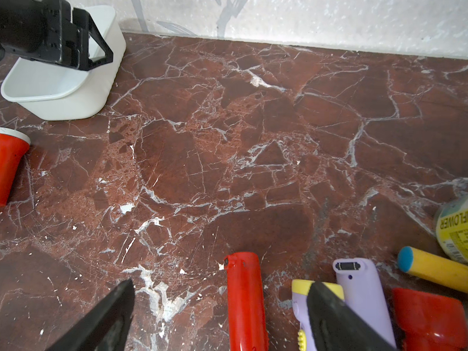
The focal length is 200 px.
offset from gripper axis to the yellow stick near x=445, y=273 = 22 cm to the right and 7 cm down
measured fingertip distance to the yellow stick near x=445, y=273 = 24 cm
